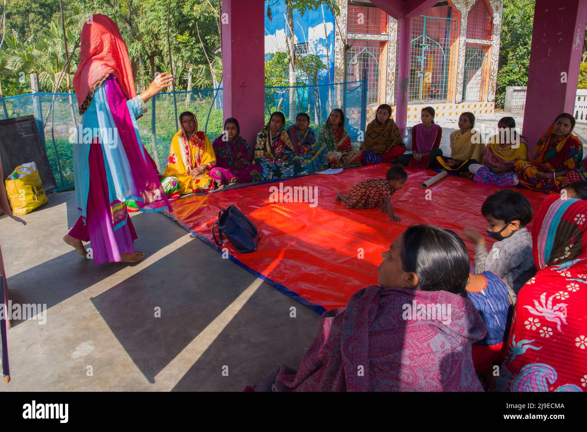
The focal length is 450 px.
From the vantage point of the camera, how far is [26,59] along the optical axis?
11398 mm

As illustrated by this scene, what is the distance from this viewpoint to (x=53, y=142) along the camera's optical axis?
20.1 ft

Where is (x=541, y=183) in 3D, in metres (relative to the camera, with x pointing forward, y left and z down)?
(5.88, -3.21, -0.43)

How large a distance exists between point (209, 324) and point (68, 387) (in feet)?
2.89

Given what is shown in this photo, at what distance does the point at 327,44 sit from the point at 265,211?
378 inches

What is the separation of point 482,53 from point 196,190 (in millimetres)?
14528

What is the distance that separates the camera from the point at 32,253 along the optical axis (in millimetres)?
4152

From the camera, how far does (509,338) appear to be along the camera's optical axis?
1.97 meters

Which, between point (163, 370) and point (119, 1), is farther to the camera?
point (119, 1)

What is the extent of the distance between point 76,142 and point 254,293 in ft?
6.02

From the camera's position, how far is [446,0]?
582 inches

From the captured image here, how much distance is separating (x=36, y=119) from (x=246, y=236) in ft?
12.6

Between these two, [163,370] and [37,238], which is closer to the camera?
[163,370]

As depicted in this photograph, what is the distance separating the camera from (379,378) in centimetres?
147

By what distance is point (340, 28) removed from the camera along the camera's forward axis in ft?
42.9

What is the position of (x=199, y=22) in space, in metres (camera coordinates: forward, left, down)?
(13.44, 2.79, -5.74)

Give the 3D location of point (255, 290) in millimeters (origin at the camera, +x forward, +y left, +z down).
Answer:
(3438, 289, 568)

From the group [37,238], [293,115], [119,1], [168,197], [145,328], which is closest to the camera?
[145,328]

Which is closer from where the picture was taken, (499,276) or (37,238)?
(499,276)

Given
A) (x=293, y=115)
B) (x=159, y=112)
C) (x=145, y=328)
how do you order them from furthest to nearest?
(x=293, y=115) → (x=159, y=112) → (x=145, y=328)

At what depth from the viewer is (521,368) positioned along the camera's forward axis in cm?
188

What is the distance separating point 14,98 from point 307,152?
407 centimetres

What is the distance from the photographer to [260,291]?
343 centimetres
